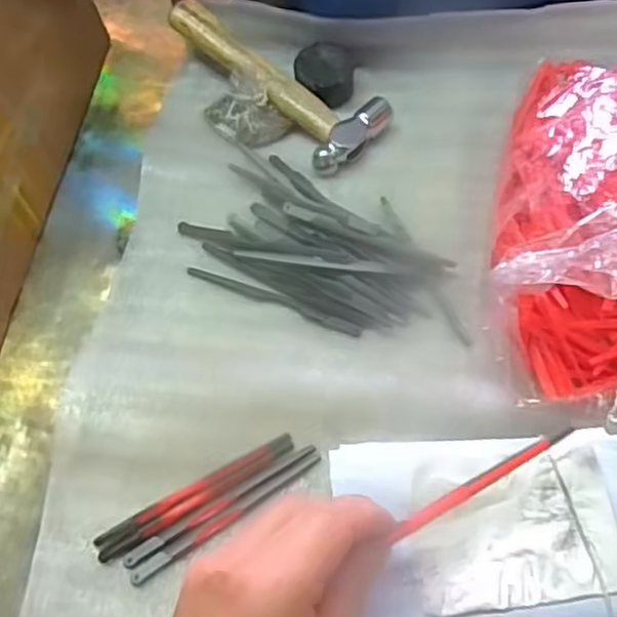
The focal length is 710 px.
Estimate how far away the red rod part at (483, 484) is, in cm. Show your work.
Edge pixels: (390, 536), (572, 428)
True size ~ 7.8 cm
Apparent size = sqrt((572 - 390)**2 + (536 - 428)**2) = 212 px
Distance from the camera = focal length * true size / apparent size = 710 * 7.8 / 212 = 26.1 cm
